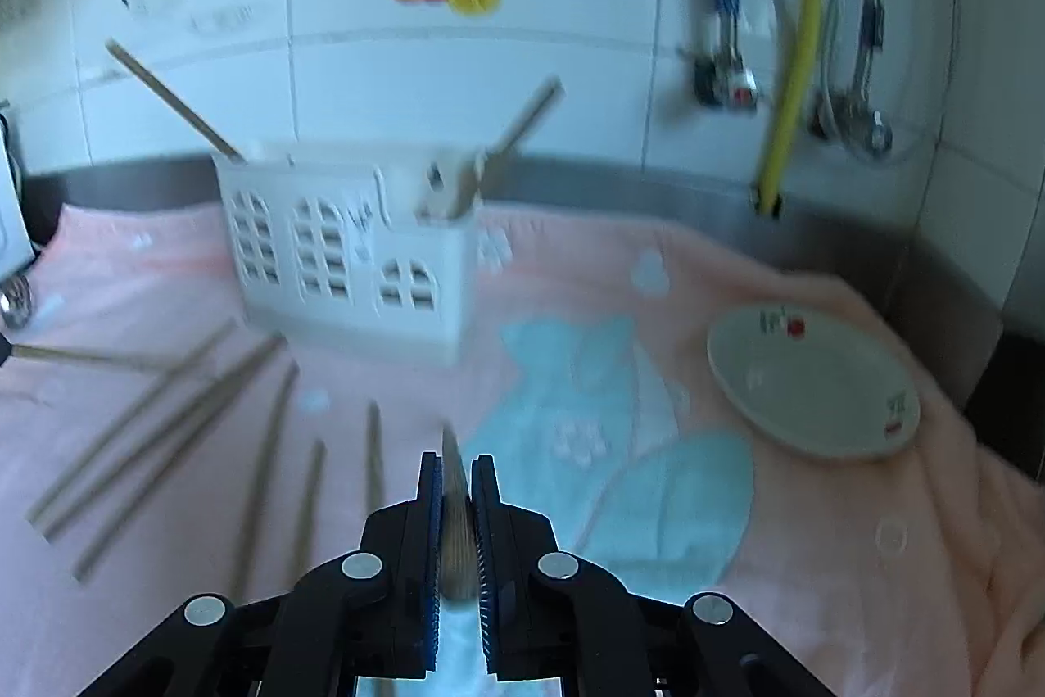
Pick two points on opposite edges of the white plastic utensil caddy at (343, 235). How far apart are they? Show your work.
True span ≈ 15.4 cm
Edge pixels: (340, 347), (347, 144)
Apparent span = √((347 − 340)² + (347 − 144)²) = 203 px
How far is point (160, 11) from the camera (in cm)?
39.0
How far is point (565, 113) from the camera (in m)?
0.399
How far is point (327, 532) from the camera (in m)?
0.244
